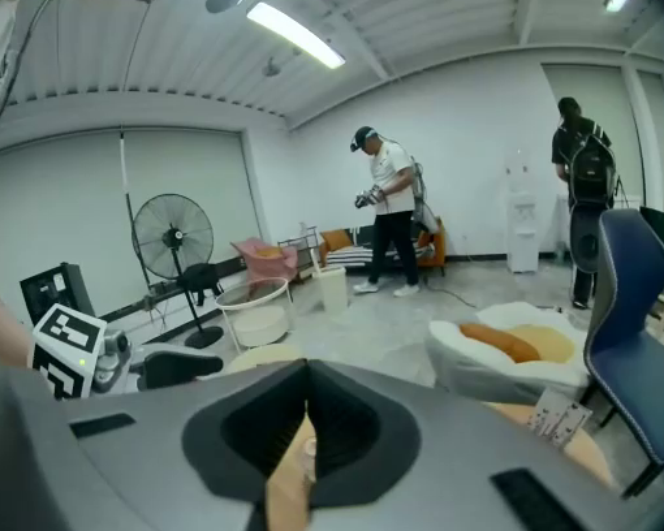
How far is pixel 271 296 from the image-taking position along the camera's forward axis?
130.4cm

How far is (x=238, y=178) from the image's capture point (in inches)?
106.12

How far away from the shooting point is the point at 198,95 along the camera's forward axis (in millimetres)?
1724

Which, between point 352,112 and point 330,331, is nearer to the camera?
point 330,331

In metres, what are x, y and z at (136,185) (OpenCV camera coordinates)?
(-2.241, -0.934, 1.527)

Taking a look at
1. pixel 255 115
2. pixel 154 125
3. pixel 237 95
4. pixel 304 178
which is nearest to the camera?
pixel 154 125

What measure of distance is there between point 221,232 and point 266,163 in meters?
1.346

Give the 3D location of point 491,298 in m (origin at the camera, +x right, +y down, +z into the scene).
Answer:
(1.458, 0.303, 1.537)

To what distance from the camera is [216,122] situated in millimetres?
2090

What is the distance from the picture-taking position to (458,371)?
1.877 ft

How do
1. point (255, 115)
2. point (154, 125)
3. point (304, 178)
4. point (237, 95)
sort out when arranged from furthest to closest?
point (304, 178) > point (255, 115) > point (237, 95) > point (154, 125)

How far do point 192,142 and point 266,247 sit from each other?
1.866m

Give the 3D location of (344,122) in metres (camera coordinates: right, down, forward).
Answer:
(0.245, -2.337, 2.802)

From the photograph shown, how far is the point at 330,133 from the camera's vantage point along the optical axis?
297.5 centimetres

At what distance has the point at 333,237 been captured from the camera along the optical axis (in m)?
3.054

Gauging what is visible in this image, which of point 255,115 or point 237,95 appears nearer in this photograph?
point 237,95

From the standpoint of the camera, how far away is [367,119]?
8.548 ft

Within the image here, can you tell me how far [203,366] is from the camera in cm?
20.2

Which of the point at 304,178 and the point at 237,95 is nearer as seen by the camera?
the point at 237,95

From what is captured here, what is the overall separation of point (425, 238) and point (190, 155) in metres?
3.214

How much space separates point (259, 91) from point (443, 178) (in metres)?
2.860

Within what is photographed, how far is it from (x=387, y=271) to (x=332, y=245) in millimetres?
894

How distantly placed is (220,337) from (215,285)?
2.443 feet
